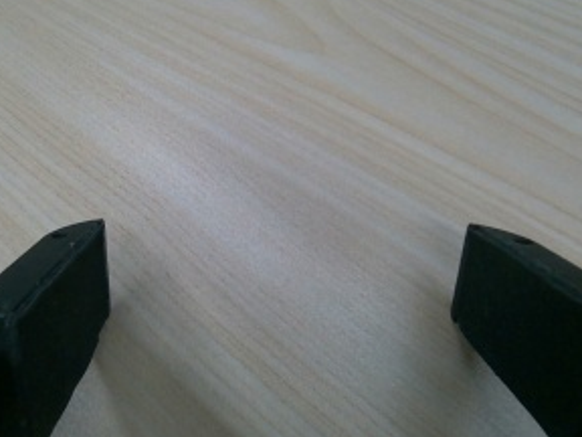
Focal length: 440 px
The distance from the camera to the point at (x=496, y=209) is 12.6 centimetres.
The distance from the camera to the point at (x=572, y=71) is 15.2 centimetres.
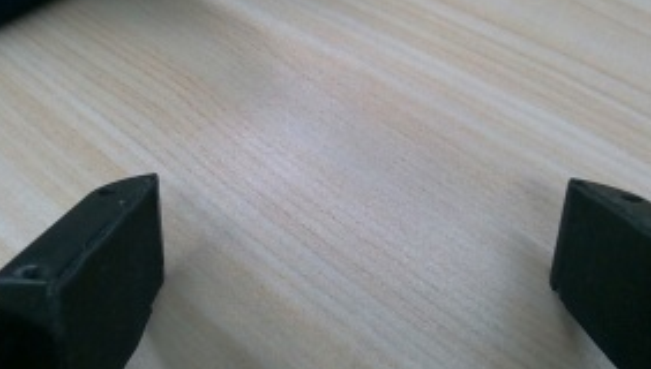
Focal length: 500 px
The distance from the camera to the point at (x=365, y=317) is 10.4 centimetres.
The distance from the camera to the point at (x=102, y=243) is 6.6 centimetres.
